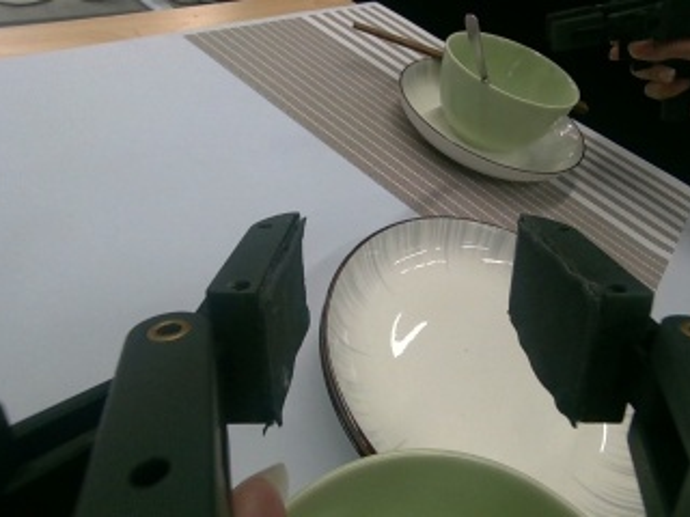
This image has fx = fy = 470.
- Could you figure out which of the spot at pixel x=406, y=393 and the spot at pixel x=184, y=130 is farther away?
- The spot at pixel x=184, y=130
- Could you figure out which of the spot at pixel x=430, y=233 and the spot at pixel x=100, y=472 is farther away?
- The spot at pixel x=430, y=233
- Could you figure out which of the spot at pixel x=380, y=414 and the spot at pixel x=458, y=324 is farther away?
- The spot at pixel x=458, y=324
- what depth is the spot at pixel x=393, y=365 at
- Around 9.3 inches
